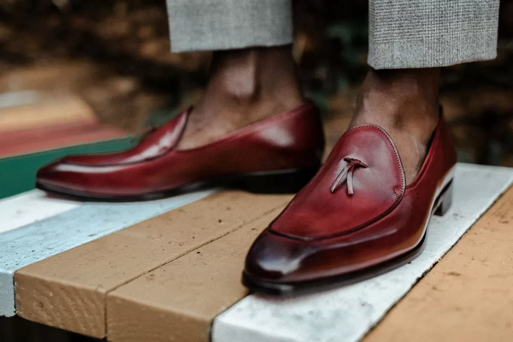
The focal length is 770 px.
The shoe sole near 228,181 is how far from the camera?
(A) 793 mm
(B) 1590 mm
=> A
Between the shoe sole near 228,181 and the weathered wooden plank near 127,259, what's the distance?
(A) 133 mm
(B) 197 mm
(C) 294 mm
=> B
When you look at this picture and think about how far things are from the camera, which would you say is nearer, the spot at pixel 224,162 or the weathered wooden plank near 127,259?
(A) the spot at pixel 224,162
(B) the weathered wooden plank near 127,259
=> B
How far apart, point to point, are the leather tassel knot near 347,174 and the spot at pixel 378,218?
(A) 16 mm
(B) 43 mm
(C) 26 mm
=> B
Say the depth of the red leather shoe near 200,166.
(A) 779 mm
(B) 1474 mm
=> A
Depth to the leather tassel knot, please.
(A) 599 mm
(B) 1498 mm
(C) 947 mm
(D) 379 mm
=> A
